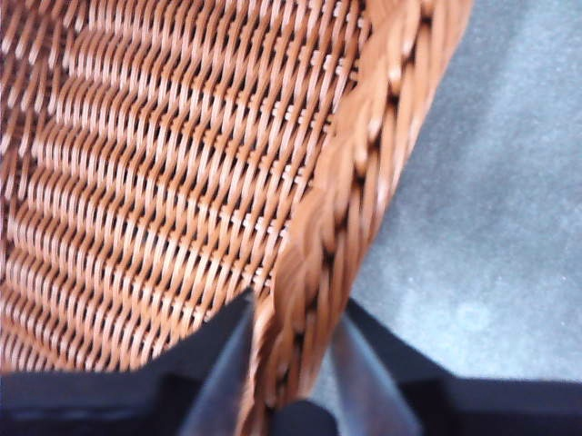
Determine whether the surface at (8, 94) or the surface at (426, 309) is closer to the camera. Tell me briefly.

The surface at (426, 309) is closest.

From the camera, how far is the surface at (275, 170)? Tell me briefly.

Close to 6.5 inches.

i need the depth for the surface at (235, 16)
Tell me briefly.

6.8 inches.

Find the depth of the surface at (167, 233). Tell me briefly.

Roughly 7.1 inches from the viewpoint.

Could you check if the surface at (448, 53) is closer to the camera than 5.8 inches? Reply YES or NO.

YES

